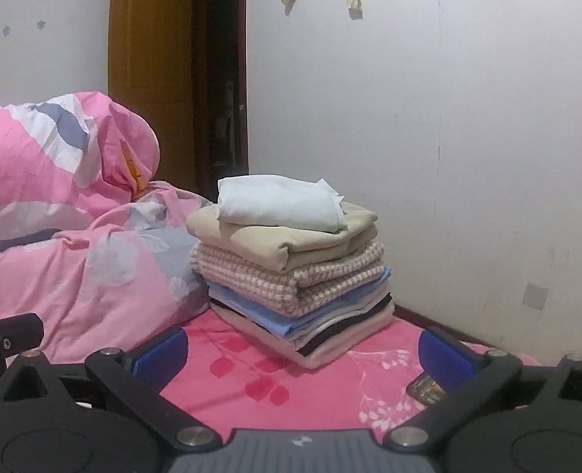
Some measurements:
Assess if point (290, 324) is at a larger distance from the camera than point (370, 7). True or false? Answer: False
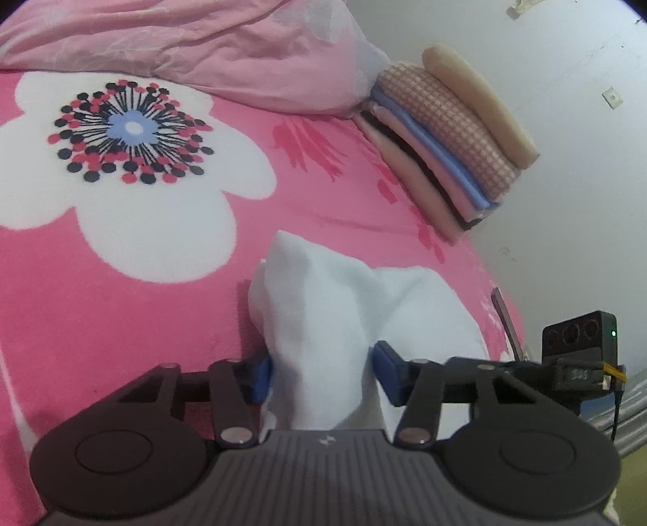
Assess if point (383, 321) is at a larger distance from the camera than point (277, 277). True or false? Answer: True
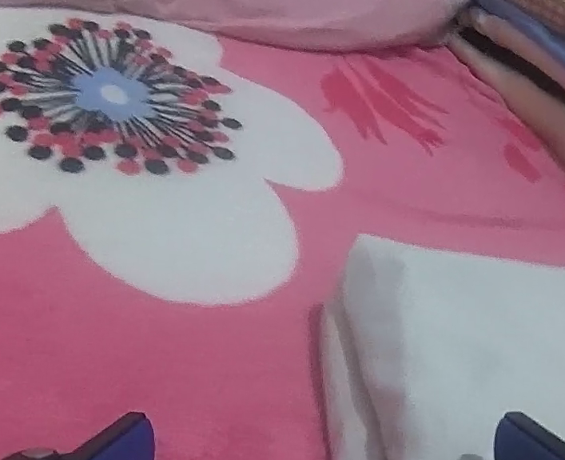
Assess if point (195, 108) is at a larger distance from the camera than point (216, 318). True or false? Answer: True
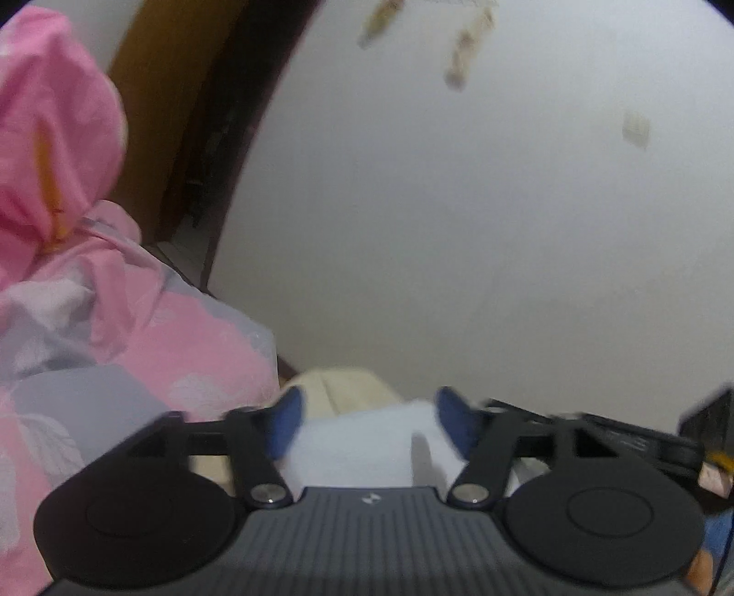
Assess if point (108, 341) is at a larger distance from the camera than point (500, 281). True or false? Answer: False
